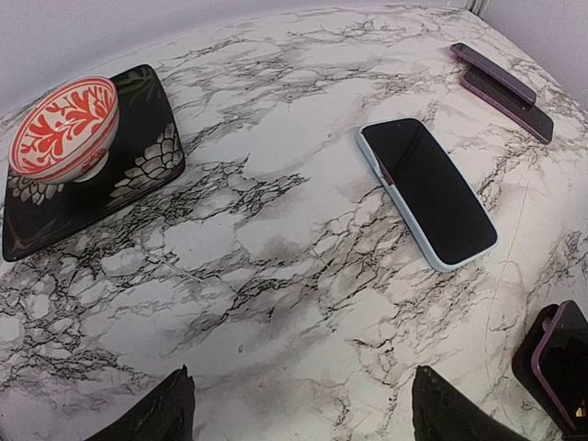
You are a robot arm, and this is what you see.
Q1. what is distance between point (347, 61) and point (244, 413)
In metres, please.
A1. Roughly 0.382 m.

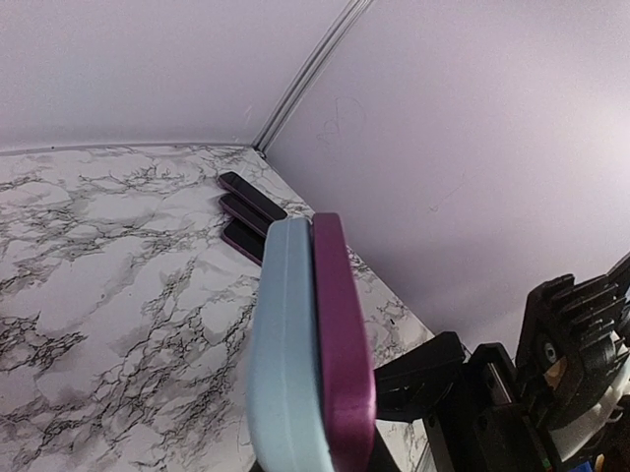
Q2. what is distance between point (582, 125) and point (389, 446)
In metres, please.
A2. Roughly 0.685 m.

